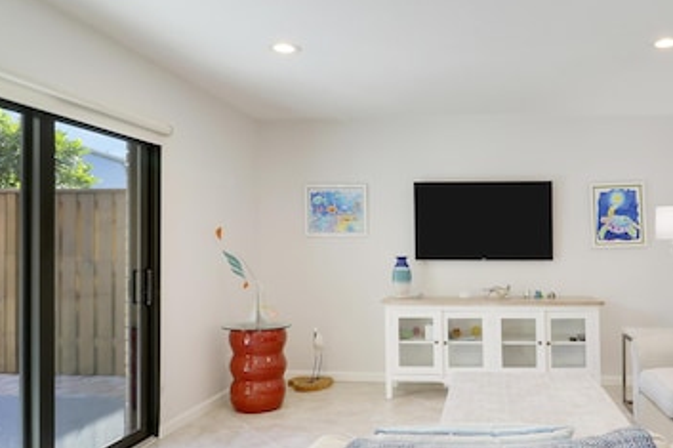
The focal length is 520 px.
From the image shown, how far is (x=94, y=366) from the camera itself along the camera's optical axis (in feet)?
10.5

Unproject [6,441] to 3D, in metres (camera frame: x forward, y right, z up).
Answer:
(2.68, -1.46, -1.01)

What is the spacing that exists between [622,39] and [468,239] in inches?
82.7

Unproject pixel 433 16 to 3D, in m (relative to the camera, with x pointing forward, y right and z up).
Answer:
(2.56, 0.49, 1.00)

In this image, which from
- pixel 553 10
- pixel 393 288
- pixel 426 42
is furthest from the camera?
pixel 393 288

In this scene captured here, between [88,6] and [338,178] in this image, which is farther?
[338,178]

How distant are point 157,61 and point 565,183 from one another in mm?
3148

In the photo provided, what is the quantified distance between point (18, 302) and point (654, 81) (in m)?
3.84

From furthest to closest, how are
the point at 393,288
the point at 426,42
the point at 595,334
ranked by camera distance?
the point at 393,288
the point at 595,334
the point at 426,42

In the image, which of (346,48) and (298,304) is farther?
(298,304)

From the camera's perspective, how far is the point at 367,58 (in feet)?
10.5

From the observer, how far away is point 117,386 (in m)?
3.37

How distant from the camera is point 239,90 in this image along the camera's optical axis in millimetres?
4009

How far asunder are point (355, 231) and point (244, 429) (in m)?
1.89

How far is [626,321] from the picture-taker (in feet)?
13.0

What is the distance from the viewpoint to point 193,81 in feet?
12.8

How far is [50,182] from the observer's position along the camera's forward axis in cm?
286

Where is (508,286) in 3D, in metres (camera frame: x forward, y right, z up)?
(4.25, 1.49, -0.55)

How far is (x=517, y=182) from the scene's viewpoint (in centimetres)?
429

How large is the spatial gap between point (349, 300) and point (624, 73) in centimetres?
286

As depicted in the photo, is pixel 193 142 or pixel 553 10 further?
pixel 193 142

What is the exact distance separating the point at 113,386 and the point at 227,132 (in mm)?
2057

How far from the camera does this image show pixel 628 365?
12.5 ft
